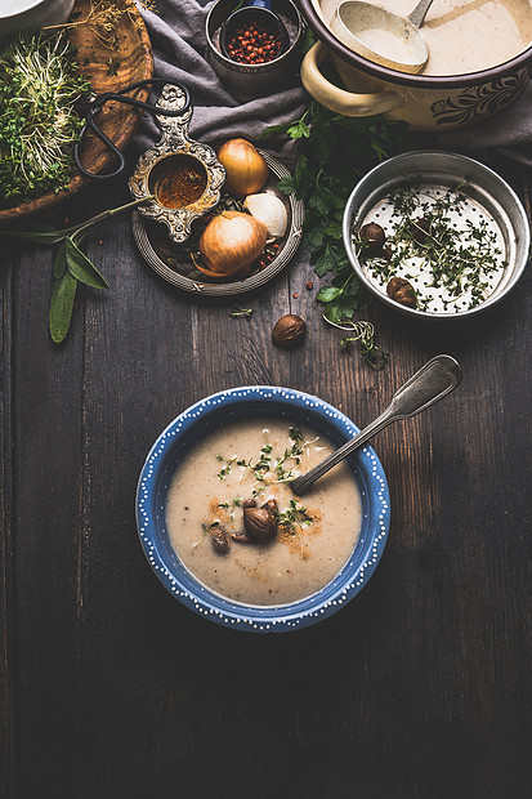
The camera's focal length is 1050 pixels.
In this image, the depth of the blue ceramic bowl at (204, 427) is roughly 706 mm.
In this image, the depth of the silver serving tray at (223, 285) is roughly 731 mm.
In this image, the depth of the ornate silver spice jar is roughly 738 mm.
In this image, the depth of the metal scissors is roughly 710 mm.
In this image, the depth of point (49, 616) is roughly 730 mm.
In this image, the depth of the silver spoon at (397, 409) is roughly 695 mm.
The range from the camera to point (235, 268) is 725 mm.
